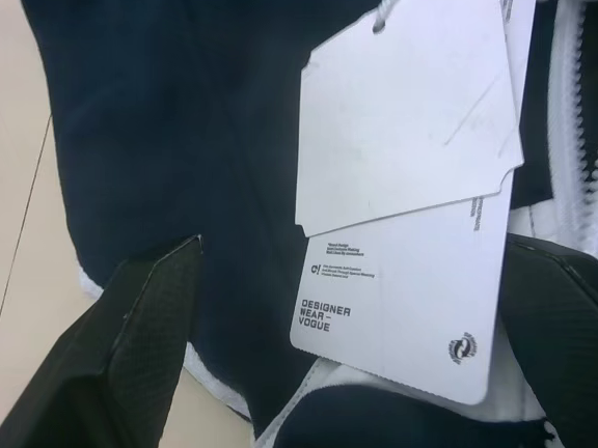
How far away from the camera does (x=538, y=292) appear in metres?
0.077

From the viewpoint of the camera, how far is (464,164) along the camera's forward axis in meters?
0.093

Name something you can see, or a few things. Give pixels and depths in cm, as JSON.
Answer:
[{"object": "white paper tags", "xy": [419, 185], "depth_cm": 10.0}]

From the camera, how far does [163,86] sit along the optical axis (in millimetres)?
148

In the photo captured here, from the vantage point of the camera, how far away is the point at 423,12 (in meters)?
0.108

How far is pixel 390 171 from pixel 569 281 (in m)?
0.049

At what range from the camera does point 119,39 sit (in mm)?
160

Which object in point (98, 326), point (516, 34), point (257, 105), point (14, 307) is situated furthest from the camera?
point (14, 307)

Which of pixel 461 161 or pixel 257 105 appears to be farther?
pixel 257 105

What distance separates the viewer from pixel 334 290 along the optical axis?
0.359 ft

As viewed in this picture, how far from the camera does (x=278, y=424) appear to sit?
106 millimetres

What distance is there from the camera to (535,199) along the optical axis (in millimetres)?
94

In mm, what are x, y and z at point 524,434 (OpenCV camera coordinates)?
(45, 42, 82)

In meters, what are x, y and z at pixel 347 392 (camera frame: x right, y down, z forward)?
(0.011, 0.038, 0.094)

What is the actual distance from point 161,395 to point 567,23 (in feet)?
0.394

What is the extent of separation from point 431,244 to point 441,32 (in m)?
0.054

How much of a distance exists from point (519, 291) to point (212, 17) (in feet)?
0.460

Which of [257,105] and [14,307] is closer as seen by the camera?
[257,105]
